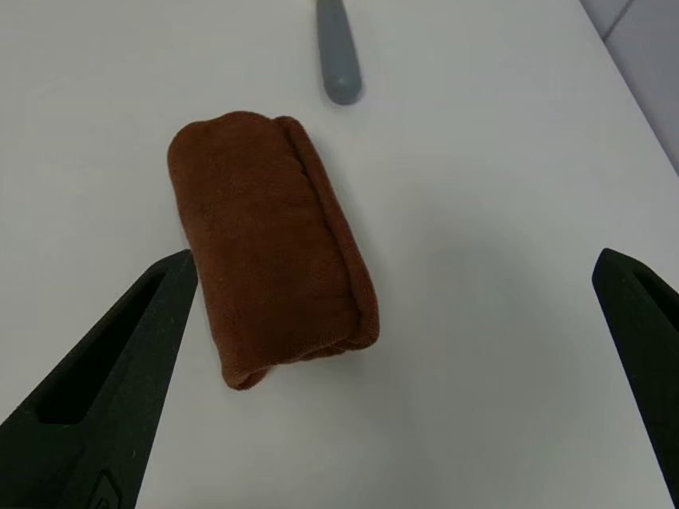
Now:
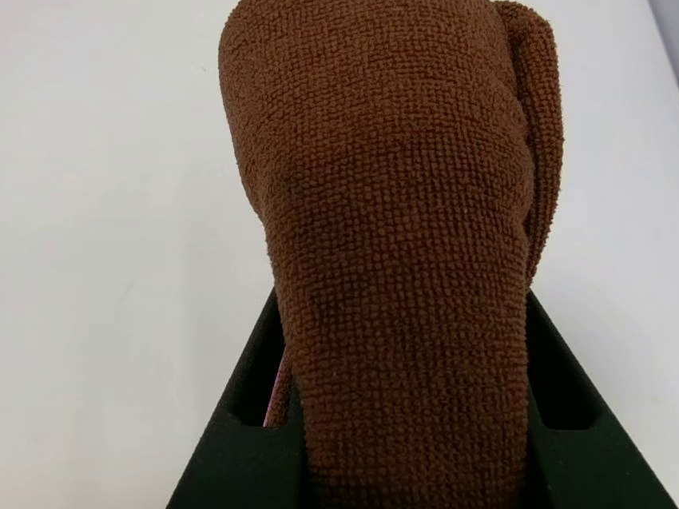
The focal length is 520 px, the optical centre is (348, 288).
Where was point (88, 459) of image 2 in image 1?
hidden
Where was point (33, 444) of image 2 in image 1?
hidden
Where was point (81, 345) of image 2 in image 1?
hidden
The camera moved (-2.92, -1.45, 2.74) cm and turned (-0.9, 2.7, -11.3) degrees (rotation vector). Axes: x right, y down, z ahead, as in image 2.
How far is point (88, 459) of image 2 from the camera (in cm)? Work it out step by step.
Match in image 1: hidden, so can't triangulate
Depth ~ 21.3 cm
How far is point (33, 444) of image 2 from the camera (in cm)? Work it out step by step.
Match in image 1: hidden, so can't triangulate
Depth ~ 21.0 cm
